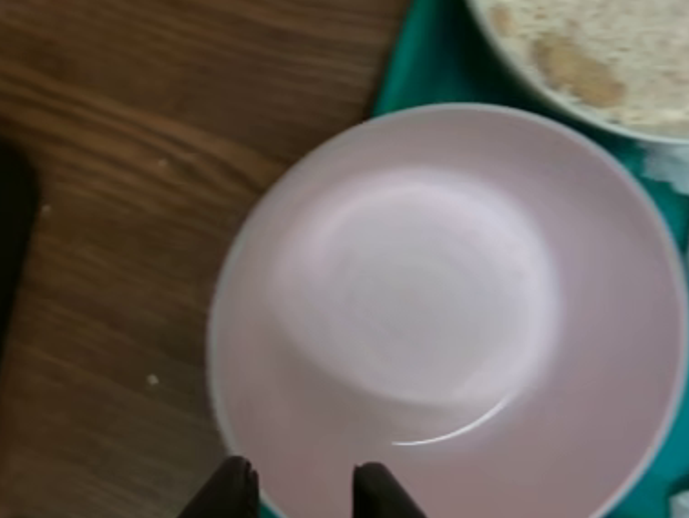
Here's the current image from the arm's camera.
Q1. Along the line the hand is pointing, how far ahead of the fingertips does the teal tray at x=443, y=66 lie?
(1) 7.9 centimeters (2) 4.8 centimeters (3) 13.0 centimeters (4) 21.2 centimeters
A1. 3

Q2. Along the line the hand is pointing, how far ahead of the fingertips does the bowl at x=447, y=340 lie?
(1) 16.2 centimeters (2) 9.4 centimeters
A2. 2

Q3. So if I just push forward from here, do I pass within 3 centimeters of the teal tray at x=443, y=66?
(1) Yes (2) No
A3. 2

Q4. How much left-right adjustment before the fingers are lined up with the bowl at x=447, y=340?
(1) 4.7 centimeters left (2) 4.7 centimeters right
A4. 2

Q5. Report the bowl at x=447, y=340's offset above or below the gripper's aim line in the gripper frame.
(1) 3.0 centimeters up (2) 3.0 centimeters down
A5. 2

